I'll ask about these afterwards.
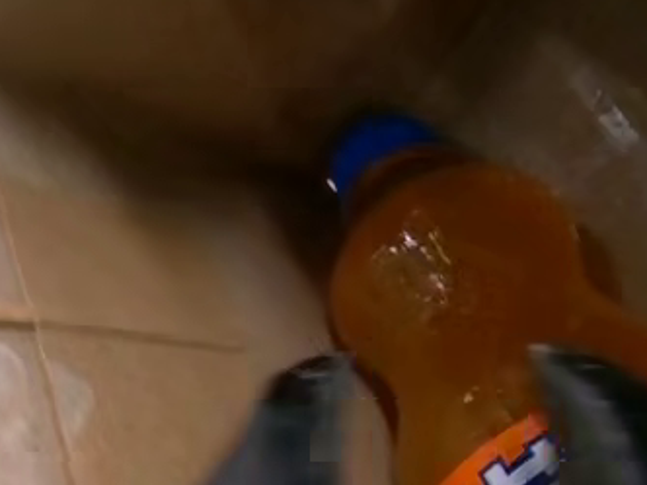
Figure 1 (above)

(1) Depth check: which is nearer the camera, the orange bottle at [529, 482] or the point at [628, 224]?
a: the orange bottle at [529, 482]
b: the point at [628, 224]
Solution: a
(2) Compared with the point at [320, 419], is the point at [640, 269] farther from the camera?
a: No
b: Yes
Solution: b
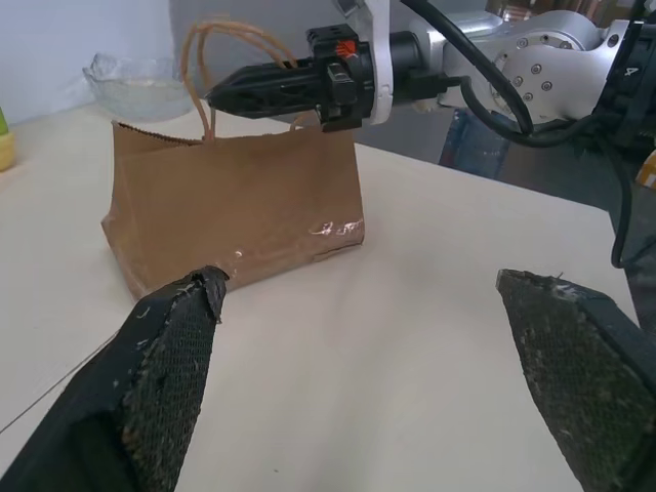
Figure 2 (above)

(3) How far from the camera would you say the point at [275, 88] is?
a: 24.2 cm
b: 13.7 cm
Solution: a
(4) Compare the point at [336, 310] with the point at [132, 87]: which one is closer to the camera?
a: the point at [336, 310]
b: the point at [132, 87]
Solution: a
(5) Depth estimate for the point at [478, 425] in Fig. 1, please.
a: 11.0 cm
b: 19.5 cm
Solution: a
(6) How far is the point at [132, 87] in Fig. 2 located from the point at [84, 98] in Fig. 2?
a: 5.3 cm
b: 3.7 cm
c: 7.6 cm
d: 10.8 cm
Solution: d
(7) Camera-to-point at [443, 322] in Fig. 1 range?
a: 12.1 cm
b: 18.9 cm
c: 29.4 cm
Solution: a
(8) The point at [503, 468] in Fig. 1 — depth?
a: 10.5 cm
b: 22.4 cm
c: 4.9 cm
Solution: a
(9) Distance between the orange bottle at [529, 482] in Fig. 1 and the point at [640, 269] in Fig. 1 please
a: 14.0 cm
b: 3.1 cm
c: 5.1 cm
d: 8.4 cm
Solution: c
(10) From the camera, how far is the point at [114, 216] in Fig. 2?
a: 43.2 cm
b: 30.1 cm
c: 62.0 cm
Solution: b
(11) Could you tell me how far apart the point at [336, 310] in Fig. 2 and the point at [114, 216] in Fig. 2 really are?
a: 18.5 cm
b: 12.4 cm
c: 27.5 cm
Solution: a
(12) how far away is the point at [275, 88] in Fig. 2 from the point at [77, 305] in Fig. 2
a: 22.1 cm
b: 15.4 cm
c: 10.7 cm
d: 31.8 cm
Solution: a
